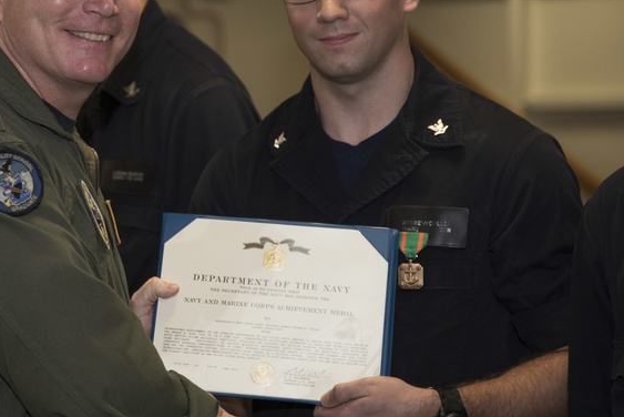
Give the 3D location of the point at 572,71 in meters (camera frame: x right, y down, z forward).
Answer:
(1.90, -1.00, 9.11)

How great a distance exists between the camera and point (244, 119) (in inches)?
114

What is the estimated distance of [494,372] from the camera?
235 cm

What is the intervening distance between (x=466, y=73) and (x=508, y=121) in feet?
23.7

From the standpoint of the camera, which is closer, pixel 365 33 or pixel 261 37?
pixel 365 33

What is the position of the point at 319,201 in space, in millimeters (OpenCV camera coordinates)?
(15, -14, 2423)

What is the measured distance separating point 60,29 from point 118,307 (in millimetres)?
459

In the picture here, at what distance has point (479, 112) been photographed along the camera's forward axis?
2443 millimetres

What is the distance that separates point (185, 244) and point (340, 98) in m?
0.44

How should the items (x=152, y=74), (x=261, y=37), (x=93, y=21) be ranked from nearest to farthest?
(x=93, y=21), (x=152, y=74), (x=261, y=37)

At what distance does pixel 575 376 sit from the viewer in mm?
2242

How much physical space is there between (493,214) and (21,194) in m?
0.96

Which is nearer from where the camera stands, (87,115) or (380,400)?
(380,400)

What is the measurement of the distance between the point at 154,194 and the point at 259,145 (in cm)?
43

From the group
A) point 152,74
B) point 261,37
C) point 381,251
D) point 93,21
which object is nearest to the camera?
point 93,21

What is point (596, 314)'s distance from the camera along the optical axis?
7.26 feet

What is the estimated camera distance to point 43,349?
5.60 ft

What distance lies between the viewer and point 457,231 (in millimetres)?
2320

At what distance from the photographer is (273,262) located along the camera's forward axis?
7.60ft

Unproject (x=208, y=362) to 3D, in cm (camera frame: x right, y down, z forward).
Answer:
(-19, 29, 231)

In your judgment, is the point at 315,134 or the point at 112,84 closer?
the point at 315,134

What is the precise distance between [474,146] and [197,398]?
781mm

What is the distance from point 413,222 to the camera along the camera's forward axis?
2340mm
